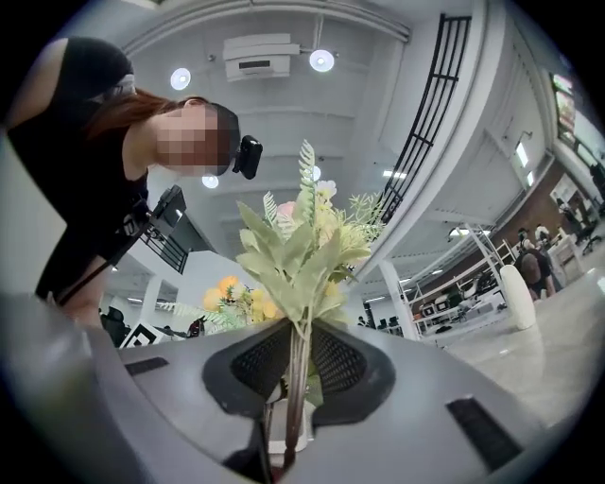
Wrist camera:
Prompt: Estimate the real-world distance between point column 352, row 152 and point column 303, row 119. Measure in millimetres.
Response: 1858 mm

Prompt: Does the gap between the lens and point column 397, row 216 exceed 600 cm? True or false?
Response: False

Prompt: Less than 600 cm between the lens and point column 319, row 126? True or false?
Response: True

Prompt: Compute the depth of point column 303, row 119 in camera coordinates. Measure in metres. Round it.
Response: 3.35 m

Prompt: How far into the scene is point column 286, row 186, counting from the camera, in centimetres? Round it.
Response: 523 cm

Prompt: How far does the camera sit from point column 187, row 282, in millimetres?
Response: 3712 mm

